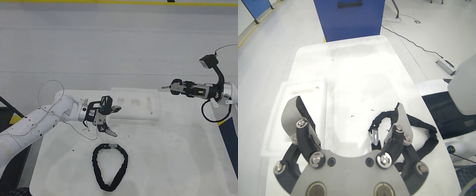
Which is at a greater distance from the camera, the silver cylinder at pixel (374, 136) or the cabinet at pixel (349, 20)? The cabinet.
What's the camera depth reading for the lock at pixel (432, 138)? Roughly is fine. 262 millimetres.
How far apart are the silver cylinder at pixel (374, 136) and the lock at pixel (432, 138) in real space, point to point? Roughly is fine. 182 millimetres.
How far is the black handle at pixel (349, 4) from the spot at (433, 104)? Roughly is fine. 883 millimetres.
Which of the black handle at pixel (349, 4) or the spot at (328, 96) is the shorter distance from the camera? The spot at (328, 96).
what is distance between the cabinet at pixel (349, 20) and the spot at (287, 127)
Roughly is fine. 706 millimetres.
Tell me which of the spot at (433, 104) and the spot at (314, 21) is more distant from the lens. The spot at (314, 21).
